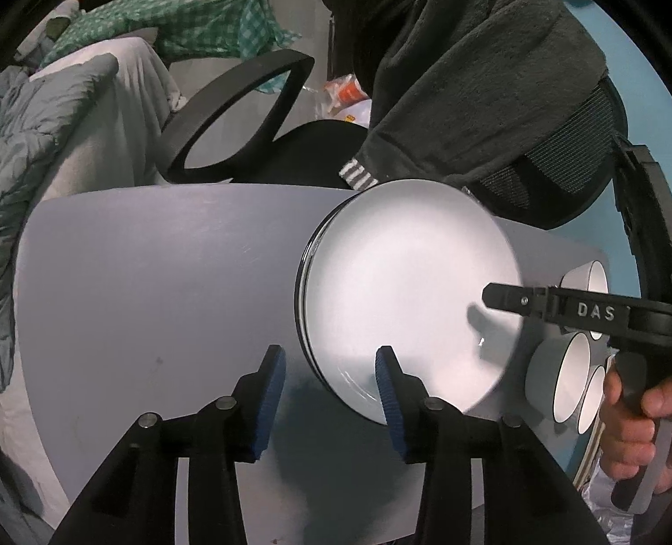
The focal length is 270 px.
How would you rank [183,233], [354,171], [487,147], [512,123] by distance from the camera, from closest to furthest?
[183,233] < [512,123] < [487,147] < [354,171]

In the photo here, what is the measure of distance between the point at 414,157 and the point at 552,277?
0.300 metres

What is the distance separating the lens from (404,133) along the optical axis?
404mm

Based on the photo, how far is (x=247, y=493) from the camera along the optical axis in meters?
0.162

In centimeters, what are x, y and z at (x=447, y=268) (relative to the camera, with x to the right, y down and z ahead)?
(8.4, -0.4, 19.2)

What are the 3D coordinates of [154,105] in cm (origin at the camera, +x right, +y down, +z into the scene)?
(-61.2, -58.5, 63.3)

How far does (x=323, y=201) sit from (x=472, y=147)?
310 millimetres

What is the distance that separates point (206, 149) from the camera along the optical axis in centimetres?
82.2

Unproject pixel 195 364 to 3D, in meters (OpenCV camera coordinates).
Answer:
(-0.101, 0.066, 0.168)

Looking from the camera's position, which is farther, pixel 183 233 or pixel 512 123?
pixel 512 123

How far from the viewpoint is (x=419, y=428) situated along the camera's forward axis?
7.3 cm

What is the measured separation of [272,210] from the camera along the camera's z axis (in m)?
0.195

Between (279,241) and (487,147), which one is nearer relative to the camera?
(279,241)

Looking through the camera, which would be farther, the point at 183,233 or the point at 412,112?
the point at 412,112

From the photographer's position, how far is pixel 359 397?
15.7 centimetres

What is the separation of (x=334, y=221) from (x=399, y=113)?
33.5 centimetres

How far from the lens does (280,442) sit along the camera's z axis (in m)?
0.177

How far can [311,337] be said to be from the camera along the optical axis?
0.508 ft

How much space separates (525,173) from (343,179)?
0.321 m

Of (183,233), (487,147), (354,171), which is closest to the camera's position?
(183,233)

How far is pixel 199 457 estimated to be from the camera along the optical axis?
0.173ft

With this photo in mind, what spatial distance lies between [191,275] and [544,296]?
0.738 ft

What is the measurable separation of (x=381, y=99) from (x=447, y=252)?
32.2 centimetres
